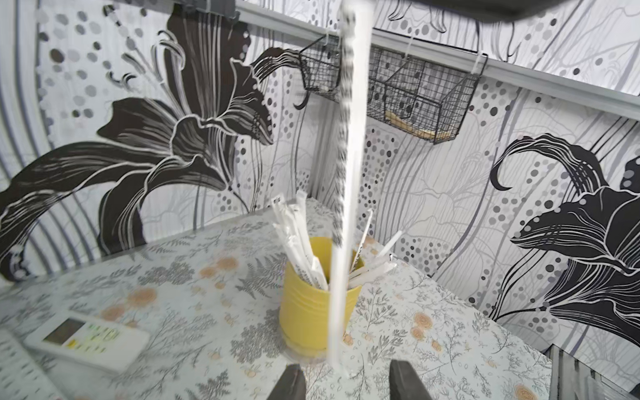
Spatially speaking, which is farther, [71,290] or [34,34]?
[71,290]

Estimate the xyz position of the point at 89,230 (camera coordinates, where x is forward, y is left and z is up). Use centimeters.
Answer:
(52.7, 39.9, -5.2)

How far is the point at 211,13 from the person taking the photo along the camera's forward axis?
0.488m

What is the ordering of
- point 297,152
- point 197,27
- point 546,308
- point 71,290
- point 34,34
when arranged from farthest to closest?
1. point 297,152
2. point 546,308
3. point 197,27
4. point 71,290
5. point 34,34

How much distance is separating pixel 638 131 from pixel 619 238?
0.176 meters

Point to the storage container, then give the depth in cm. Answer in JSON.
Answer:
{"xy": [307, 313], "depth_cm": 37.1}

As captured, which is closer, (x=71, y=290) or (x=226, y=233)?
(x=71, y=290)

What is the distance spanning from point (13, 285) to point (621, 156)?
101.4cm

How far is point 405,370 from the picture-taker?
8.2cm

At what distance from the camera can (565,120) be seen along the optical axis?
48.5cm

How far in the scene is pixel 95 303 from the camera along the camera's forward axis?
453 mm

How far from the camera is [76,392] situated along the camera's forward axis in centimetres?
35.2

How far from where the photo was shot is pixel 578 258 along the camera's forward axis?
503 millimetres

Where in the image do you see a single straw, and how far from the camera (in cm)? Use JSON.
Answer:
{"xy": [346, 179], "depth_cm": 12.3}

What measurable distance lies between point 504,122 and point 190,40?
2.003 ft

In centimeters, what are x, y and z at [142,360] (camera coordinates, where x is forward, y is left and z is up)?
(39.3, 23.8, -20.5)

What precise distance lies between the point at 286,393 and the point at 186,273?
521 millimetres

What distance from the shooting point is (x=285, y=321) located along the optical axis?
0.409 m

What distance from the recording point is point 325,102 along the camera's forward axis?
2.662 ft
